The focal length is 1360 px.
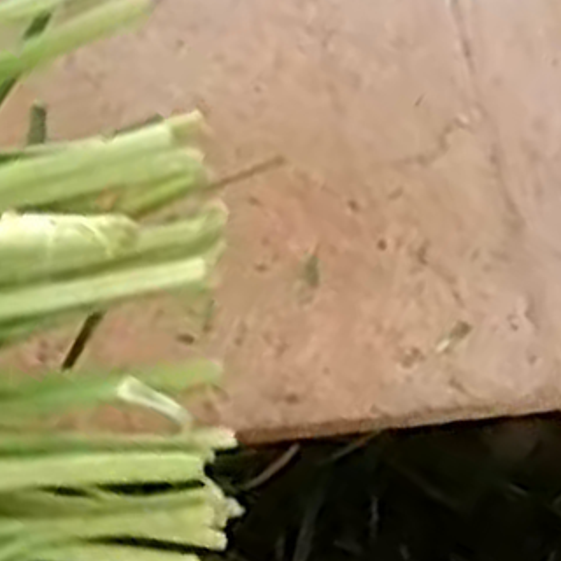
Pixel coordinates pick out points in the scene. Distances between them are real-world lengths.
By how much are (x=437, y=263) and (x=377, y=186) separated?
38 mm

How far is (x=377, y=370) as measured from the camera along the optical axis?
0.47 metres

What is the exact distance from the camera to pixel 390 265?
1.613 feet

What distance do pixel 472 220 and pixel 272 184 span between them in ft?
0.24

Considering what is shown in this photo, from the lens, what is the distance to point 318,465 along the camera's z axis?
805mm

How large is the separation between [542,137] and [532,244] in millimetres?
47

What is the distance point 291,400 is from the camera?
18.35 inches

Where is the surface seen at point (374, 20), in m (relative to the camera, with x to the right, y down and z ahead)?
(0.037, -0.103, 0.544)

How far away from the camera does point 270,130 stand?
1.695 feet

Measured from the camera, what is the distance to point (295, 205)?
19.78 inches

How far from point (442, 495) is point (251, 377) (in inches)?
14.88

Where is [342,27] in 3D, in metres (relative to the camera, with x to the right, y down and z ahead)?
(0.025, -0.100, 0.542)

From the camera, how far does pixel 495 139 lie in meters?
0.52

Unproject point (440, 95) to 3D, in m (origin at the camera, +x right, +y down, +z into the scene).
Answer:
(0.062, -0.071, 0.527)

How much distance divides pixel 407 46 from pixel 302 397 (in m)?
0.16

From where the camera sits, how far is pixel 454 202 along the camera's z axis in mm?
505

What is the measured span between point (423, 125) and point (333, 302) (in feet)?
0.28

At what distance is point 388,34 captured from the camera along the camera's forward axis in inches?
21.29
